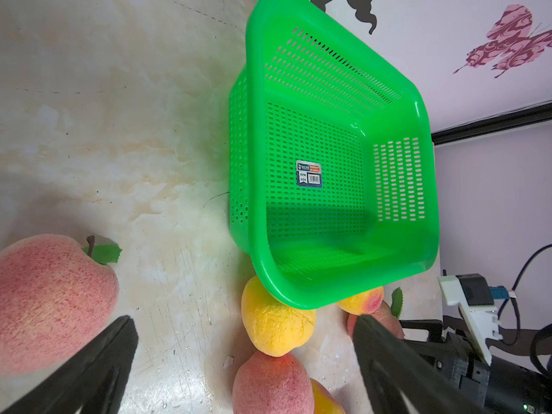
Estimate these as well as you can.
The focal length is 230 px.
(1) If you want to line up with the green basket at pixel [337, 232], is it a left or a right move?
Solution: Right
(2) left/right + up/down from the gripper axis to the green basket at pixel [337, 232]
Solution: 15 cm to the right / 12 cm down
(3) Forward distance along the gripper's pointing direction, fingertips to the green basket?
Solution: Around 24 cm
